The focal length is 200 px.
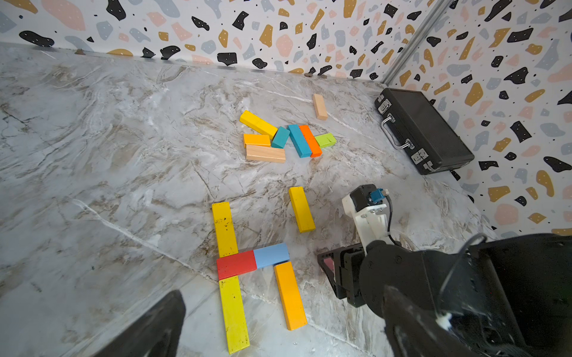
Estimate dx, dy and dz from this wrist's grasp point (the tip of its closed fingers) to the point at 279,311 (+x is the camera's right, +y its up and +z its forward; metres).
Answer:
(-0.004, -0.137, 0.223)

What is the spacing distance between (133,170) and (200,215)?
139 millimetres

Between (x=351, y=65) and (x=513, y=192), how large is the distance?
628mm

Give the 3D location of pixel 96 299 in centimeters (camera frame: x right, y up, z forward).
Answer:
(-24.3, -13.9, 26.1)

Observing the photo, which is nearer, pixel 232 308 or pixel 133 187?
pixel 232 308

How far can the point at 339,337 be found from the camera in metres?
0.327

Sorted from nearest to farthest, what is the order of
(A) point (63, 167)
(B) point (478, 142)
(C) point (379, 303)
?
1. (C) point (379, 303)
2. (A) point (63, 167)
3. (B) point (478, 142)

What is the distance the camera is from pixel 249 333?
294mm

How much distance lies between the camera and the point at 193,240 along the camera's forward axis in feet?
1.082

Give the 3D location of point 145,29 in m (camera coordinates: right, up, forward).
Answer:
(-0.320, 0.345, 0.470)

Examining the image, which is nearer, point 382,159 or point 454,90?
point 382,159

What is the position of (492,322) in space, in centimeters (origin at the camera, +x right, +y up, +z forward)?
(15.8, -9.6, 14.9)

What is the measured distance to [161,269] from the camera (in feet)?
0.975

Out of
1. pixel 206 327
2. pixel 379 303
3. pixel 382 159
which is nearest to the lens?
pixel 379 303

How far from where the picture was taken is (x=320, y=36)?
2.050ft

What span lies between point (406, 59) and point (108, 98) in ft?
3.183

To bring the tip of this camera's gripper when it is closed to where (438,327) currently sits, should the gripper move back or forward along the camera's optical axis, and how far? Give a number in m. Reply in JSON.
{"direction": "back", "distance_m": 0.028}

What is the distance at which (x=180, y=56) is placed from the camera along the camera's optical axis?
540 mm

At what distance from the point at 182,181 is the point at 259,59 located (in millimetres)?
452

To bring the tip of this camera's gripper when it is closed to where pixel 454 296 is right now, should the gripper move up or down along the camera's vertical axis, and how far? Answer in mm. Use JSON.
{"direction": "down", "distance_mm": 22}

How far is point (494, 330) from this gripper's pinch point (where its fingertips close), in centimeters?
17.1

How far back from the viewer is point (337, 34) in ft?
2.094

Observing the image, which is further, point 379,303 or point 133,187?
point 133,187

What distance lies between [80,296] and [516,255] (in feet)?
1.527

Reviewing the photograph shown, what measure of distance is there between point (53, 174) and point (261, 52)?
55.1 cm

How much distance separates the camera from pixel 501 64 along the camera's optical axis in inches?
22.56

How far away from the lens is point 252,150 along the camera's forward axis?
43.6 centimetres
